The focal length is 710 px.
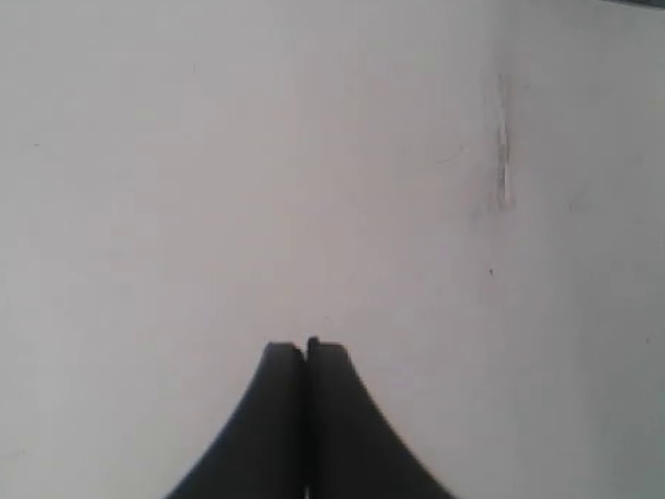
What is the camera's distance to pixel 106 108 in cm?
35.8

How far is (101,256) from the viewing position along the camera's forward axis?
35.0cm

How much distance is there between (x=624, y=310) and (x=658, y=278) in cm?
2.4

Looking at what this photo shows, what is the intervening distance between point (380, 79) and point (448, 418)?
174 mm

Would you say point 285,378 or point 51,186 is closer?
point 285,378

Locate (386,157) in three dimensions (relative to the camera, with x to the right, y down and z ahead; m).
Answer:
(0.028, -0.047, 0.369)

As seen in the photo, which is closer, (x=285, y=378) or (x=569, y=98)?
(x=285, y=378)

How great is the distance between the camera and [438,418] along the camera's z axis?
35.6 cm

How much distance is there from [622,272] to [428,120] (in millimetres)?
124

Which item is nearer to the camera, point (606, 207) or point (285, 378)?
point (285, 378)

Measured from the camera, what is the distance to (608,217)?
1.232 ft

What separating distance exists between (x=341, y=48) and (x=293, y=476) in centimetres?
31.8

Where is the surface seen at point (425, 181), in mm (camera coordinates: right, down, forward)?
(48, -35, 369)

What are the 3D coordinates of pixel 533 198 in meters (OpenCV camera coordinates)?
(0.102, -0.026, 0.373)

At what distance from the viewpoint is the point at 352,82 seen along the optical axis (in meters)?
0.37

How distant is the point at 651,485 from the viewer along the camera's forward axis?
0.36 metres

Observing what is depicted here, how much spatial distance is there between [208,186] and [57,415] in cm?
13.1

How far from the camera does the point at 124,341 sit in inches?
13.67

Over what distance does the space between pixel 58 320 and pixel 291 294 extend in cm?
11.4

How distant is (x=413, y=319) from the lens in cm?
36.1

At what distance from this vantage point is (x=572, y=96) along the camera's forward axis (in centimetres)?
38.1
